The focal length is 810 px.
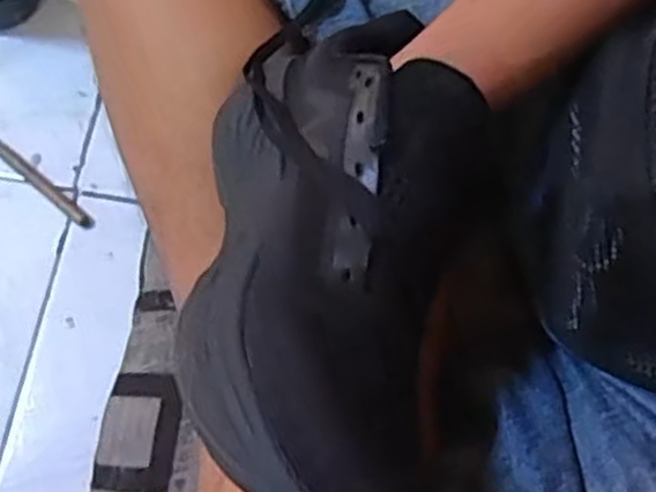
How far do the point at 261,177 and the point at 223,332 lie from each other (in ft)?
0.30

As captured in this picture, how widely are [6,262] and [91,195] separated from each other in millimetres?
76

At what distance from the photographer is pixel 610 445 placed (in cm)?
38.4

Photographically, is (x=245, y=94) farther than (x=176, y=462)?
No

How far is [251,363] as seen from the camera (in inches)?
11.76

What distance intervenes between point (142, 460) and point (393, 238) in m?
0.26

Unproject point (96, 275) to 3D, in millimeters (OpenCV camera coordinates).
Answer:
(-164, 21, 571)

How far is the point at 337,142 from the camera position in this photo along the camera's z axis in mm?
337

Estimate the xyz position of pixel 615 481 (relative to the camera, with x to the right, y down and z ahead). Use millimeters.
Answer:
(133, 109, 372)

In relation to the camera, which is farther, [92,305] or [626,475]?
[92,305]

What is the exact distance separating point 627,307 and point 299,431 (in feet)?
0.64

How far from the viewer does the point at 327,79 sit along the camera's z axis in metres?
0.37

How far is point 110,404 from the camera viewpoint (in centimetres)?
51.4

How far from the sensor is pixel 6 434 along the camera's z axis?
21.10 inches

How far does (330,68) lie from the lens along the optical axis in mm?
374

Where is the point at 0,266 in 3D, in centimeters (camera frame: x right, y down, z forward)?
(-23.2, 1.4, 57.4)

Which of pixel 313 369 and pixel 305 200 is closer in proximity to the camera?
pixel 313 369

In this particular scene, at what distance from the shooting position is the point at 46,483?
52.6 centimetres

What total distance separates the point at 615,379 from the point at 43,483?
1.188 ft

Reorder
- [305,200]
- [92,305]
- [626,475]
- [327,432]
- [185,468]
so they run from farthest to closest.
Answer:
[92,305], [185,468], [626,475], [305,200], [327,432]

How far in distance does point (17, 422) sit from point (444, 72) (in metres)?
0.37

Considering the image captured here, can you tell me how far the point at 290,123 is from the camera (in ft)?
1.26

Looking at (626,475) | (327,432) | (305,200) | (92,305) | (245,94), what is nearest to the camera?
(327,432)
